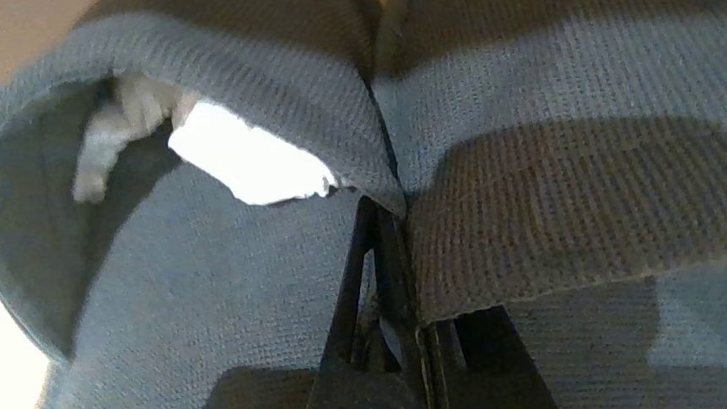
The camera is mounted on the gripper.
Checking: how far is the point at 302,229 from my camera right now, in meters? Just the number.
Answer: 0.124
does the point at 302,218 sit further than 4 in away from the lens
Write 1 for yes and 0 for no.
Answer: 1
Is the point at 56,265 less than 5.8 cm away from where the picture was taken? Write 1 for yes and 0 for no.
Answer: 0
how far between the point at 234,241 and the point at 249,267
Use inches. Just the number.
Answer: 0.4
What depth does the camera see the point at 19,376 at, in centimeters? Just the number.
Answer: 24.7
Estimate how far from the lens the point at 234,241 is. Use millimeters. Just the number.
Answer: 126
